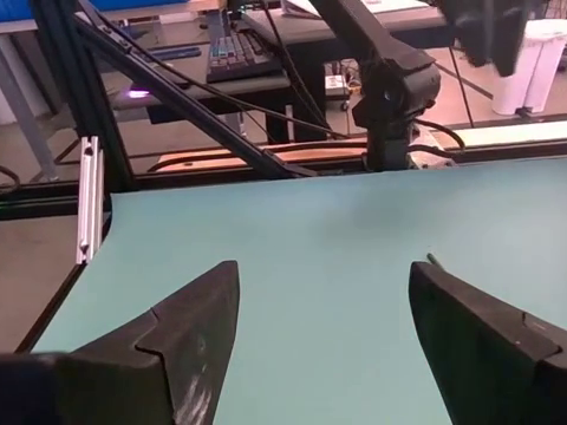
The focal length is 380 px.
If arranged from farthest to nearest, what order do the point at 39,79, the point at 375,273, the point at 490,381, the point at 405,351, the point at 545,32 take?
the point at 39,79, the point at 545,32, the point at 375,273, the point at 405,351, the point at 490,381

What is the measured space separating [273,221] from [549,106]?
3192 mm

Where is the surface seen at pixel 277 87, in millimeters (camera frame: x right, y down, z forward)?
(-13, -253, 774)

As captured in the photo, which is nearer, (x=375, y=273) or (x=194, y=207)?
(x=375, y=273)

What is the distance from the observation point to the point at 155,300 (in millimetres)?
362

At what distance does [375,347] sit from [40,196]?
0.501 meters

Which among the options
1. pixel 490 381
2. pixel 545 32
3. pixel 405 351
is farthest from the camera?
pixel 545 32

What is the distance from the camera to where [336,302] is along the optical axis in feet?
1.108

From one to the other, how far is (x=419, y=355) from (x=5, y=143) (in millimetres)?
3751

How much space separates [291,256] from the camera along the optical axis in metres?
0.395

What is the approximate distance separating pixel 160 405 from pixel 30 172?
302.5 centimetres

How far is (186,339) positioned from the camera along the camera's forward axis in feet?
0.214

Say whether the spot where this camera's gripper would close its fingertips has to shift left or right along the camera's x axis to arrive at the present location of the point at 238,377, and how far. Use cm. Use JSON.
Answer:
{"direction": "left", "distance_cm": 4.6}

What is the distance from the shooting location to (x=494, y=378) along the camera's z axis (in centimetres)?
6.7

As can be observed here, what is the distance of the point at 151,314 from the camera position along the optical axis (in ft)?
0.237

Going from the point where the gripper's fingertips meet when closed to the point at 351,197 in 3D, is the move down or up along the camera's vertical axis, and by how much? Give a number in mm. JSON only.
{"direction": "up", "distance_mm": 37}

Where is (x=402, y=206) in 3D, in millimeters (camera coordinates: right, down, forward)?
(140, -8, 446)

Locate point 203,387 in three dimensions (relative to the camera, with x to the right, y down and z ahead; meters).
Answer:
(-0.016, 0.035, 0.075)

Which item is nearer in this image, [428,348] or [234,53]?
[428,348]

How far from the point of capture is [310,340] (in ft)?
1.006

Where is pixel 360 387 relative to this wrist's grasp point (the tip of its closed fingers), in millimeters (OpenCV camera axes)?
(43, 106, 160)

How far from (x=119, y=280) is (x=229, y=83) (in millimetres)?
514

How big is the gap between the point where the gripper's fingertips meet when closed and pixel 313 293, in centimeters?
24.8

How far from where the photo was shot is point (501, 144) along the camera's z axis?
1.787 feet

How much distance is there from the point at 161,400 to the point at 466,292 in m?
0.065

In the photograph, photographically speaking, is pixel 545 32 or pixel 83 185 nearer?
pixel 83 185

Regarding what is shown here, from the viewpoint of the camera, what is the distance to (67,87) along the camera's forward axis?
1.395 ft
